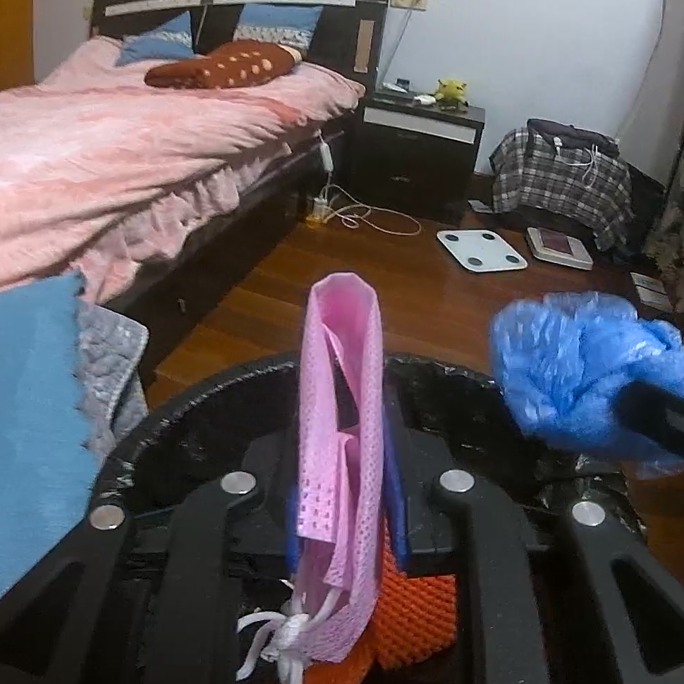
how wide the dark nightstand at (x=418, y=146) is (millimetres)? About 538mm.
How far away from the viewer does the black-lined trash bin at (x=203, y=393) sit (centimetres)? That's 28.8cm.
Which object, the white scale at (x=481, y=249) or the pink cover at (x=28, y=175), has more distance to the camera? I'd go with the white scale.
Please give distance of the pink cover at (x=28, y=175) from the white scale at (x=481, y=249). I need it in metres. About 1.479m apart.
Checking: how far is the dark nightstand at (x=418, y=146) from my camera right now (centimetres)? Its depth is about 163.5cm.
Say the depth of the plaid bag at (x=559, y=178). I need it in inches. Estimated at 63.5in.
